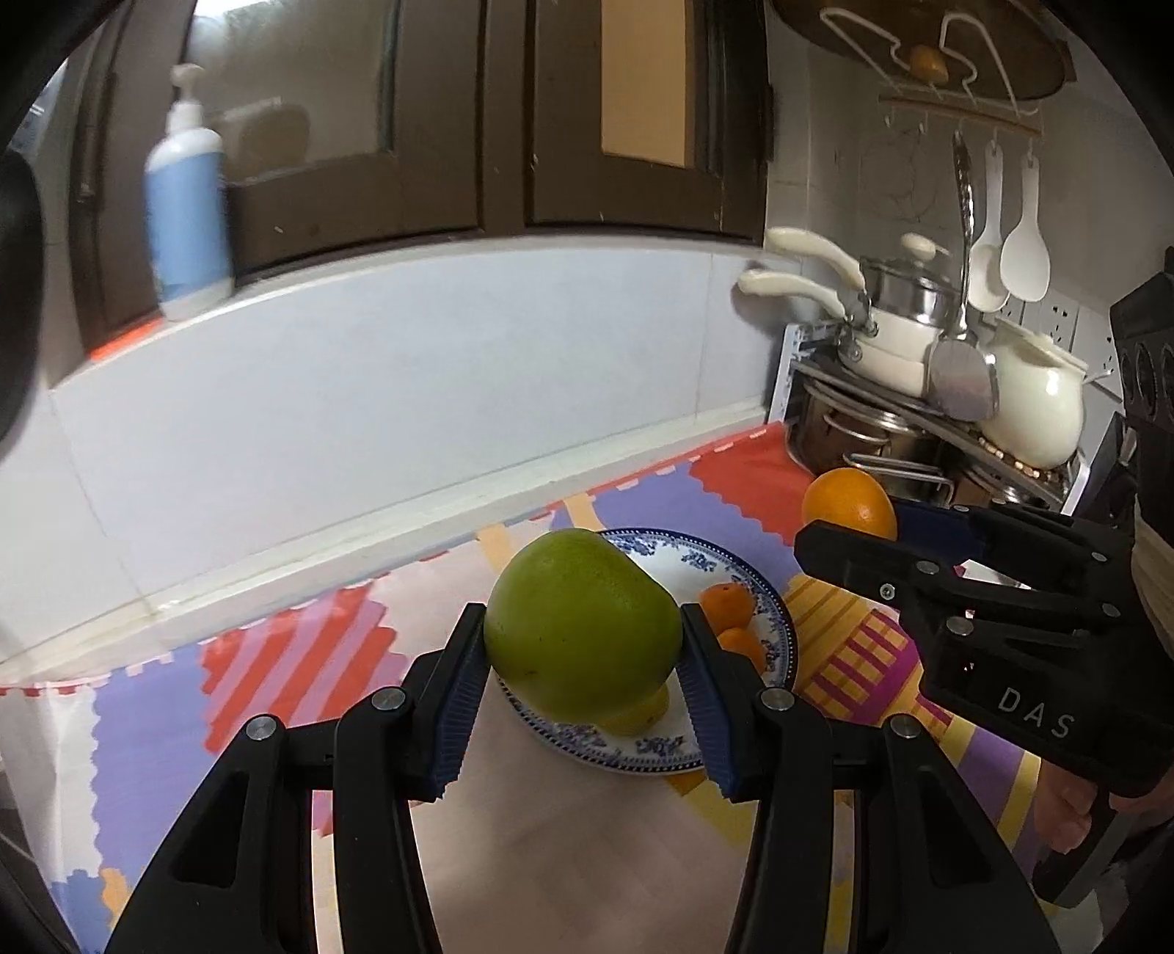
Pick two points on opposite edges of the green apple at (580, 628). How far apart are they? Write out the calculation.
Actual size ≈ 4.0 cm
Edge pixels: (520, 698), (636, 565)
Apparent size = sqrt((636 - 520)^2 + (698 - 565)^2) = 176 px
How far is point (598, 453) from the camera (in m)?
0.43
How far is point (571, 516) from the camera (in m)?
0.41
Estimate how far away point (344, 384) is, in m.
0.27
